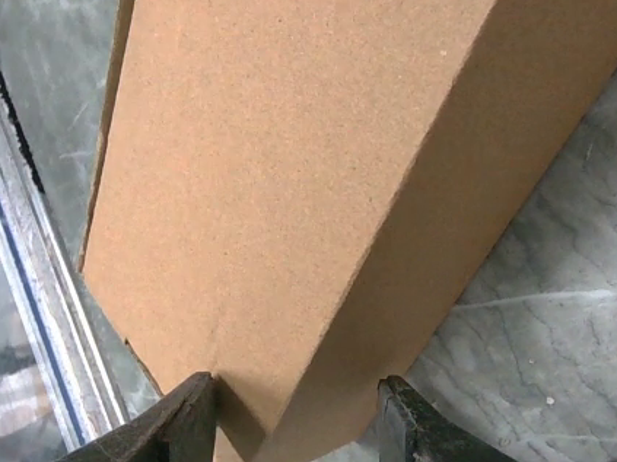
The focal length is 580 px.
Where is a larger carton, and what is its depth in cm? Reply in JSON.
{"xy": [330, 137], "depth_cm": 10.5}
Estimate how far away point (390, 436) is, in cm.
12.1
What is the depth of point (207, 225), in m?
0.136
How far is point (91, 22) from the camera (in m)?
0.260
